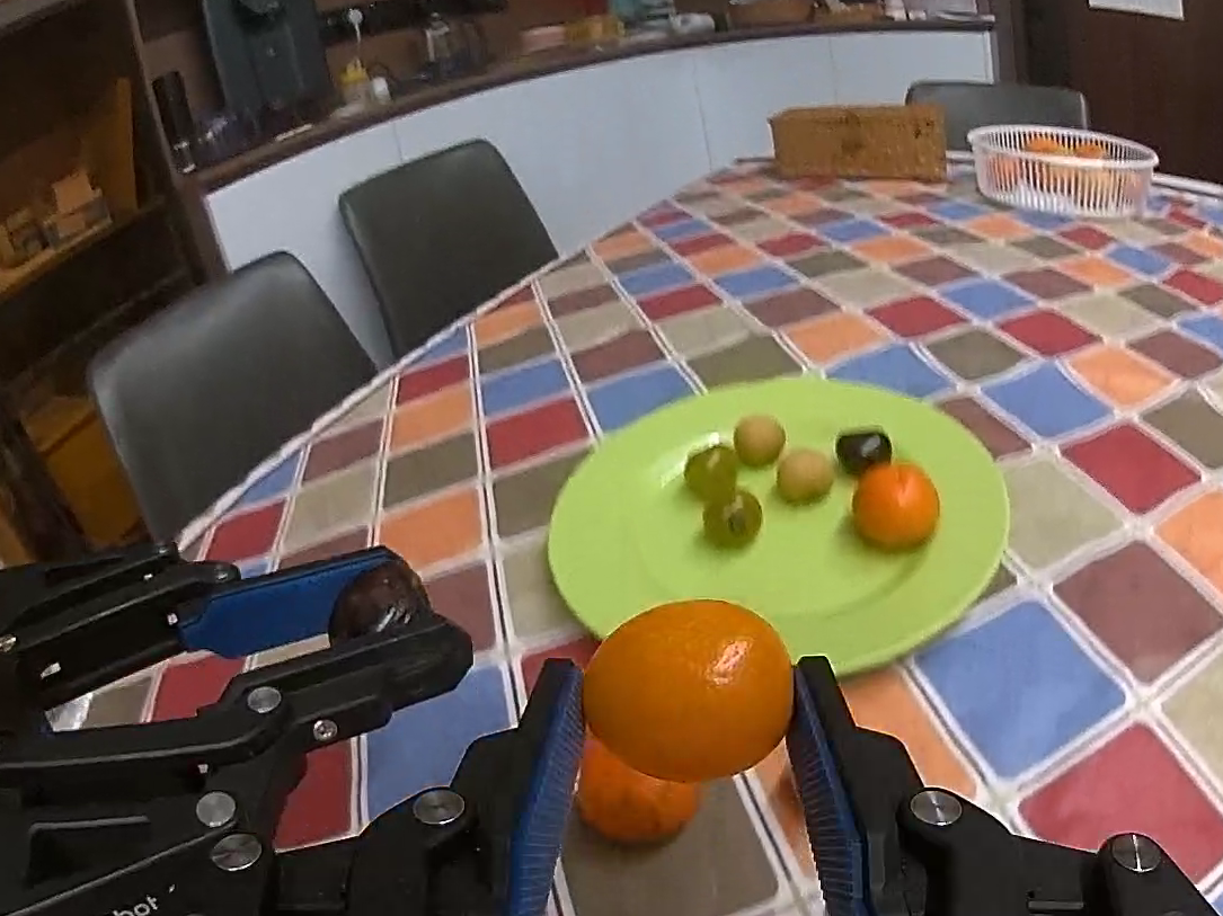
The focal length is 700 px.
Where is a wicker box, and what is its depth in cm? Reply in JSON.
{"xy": [877, 142], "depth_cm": 87.0}
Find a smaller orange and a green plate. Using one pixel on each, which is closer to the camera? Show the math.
Smaller orange: at (896, 508), depth ≈ 29.3 cm
Green plate: at (627, 544), depth ≈ 33.8 cm
Comparison: 29.3 < 33.8
Answer: smaller orange
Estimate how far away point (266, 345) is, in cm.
80.8
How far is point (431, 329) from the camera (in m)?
1.083
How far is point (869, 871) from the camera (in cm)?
7.0
